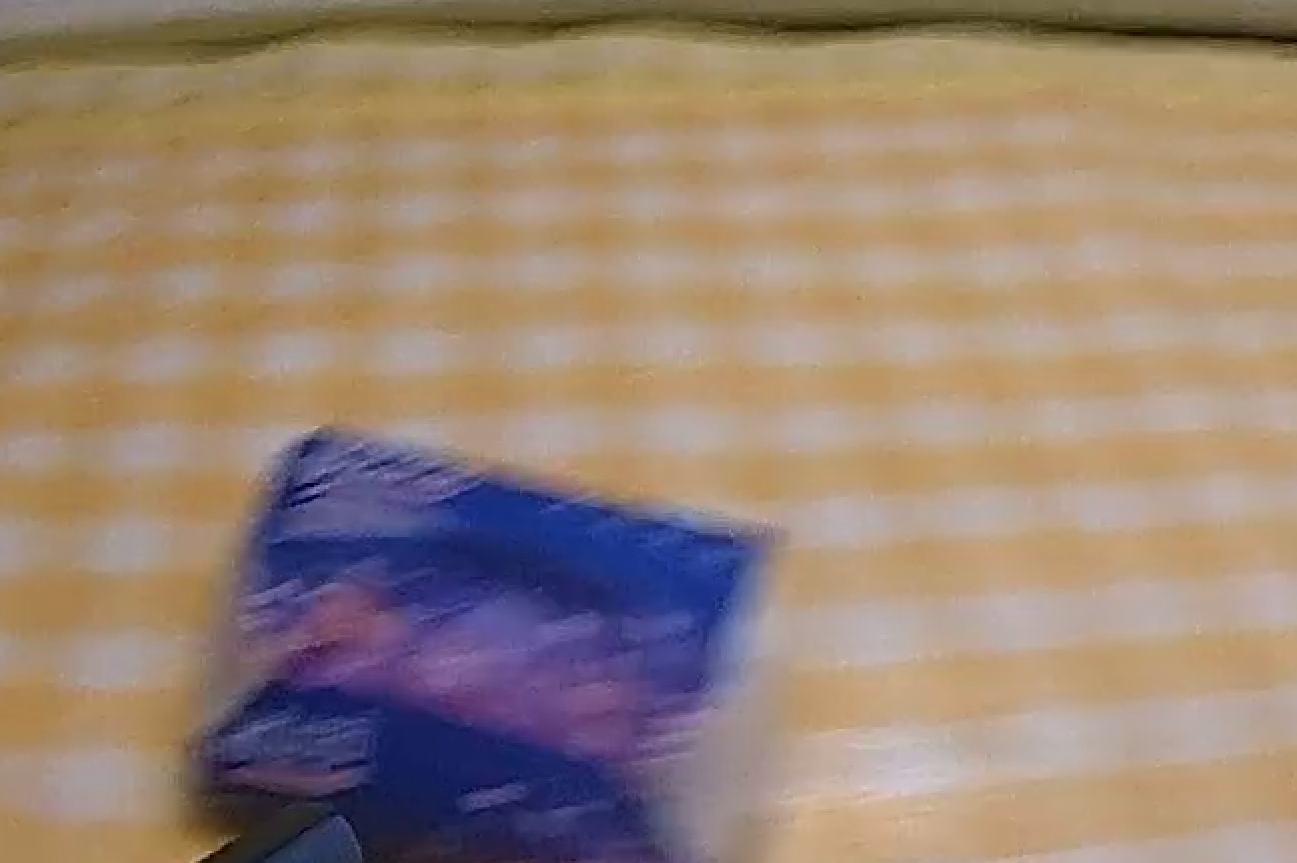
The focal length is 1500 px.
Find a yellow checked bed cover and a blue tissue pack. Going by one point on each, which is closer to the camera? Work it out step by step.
Yellow checked bed cover: pixel (1058, 314), depth ~ 48.8 cm
Blue tissue pack: pixel (488, 672), depth ~ 29.2 cm
Comparison: 29.2 < 48.8
Answer: blue tissue pack
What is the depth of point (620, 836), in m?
0.285
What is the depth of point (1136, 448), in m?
0.442
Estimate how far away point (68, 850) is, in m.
0.289
